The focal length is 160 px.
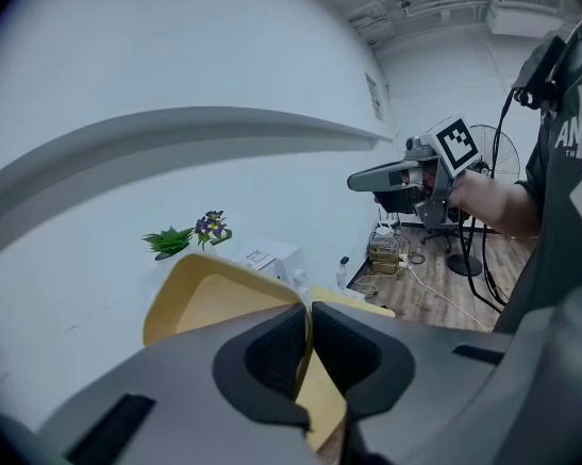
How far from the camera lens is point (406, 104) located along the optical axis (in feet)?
5.289

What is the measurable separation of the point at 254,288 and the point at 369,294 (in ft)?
5.235

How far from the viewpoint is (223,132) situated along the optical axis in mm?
597

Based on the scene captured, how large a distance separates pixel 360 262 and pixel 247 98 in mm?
1736

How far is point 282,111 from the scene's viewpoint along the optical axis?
0.590 metres

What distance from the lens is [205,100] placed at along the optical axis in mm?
390

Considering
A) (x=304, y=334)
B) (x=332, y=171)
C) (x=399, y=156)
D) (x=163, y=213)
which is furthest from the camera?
(x=399, y=156)

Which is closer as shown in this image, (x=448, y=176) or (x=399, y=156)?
(x=448, y=176)

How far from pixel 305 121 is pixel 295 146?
0.154 m

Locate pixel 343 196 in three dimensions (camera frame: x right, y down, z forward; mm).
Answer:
(442, -310, 1297)

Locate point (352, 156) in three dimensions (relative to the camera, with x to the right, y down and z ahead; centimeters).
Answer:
(58.0, -72.5, 136.6)

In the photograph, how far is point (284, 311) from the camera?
0.321ft

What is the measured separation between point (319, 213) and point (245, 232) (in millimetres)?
565

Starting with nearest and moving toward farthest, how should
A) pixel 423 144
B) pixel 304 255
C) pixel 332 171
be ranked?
pixel 423 144, pixel 304 255, pixel 332 171

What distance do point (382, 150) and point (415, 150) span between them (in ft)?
7.062

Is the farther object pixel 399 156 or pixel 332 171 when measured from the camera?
pixel 399 156

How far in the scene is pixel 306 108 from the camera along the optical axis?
68.2 centimetres

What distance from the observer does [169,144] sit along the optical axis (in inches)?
18.39

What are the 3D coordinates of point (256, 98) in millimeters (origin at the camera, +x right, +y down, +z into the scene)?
(-143, -511, 503)

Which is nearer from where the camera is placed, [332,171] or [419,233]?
[332,171]

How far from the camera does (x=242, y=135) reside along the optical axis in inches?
25.77

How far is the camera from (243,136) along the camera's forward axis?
2.161 ft

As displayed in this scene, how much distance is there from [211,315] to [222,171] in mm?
615
